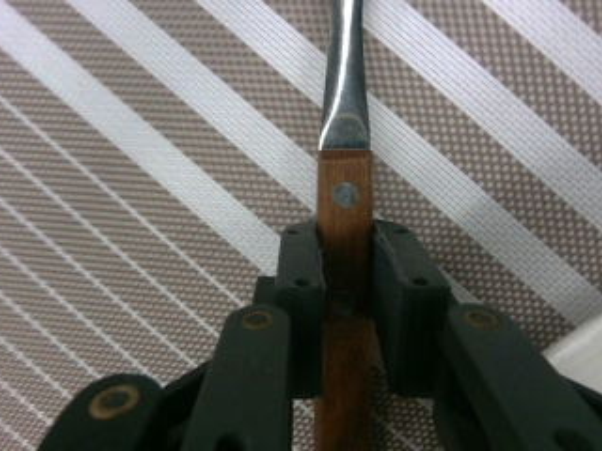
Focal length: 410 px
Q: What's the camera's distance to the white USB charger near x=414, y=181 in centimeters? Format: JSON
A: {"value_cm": null}
Q: Give a pixel on the striped placemat, and its distance along the optical axis in centimeters. Format: JSON
A: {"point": [98, 188], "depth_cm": 12.6}
